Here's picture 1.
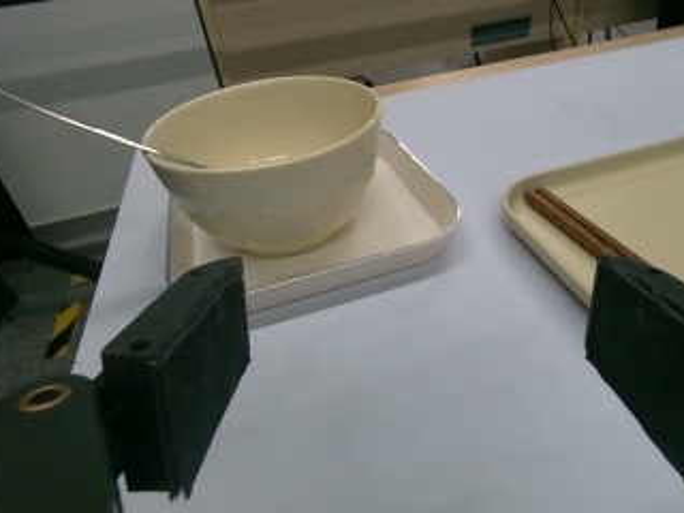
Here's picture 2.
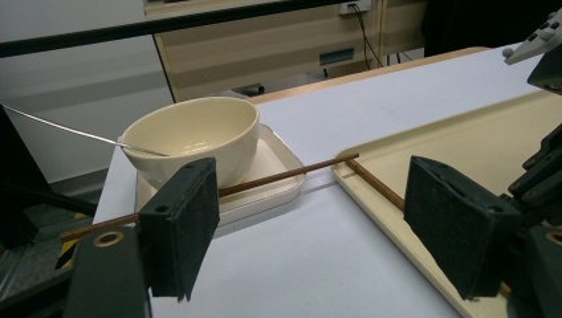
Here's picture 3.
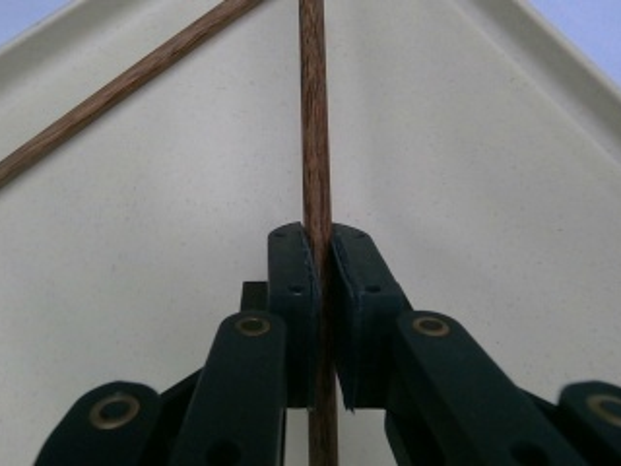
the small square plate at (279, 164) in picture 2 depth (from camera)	12 in
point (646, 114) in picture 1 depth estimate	13 in
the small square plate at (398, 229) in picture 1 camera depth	10 in
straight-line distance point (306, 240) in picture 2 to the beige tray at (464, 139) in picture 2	8 in
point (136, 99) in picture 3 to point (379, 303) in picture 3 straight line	5 in
